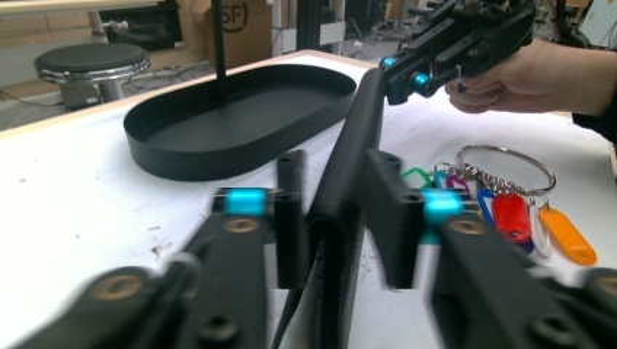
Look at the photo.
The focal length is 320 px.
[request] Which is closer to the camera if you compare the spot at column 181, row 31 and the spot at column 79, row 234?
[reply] the spot at column 79, row 234
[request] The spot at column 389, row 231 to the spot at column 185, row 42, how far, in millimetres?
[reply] 2860 millimetres
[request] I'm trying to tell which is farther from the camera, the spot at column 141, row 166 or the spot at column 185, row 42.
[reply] the spot at column 185, row 42
